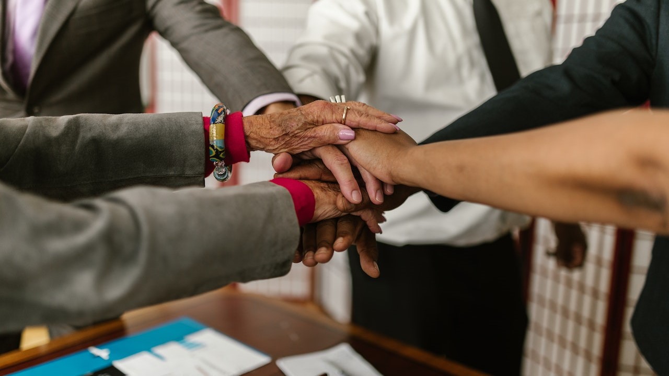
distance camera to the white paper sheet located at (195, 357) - 1.014 m
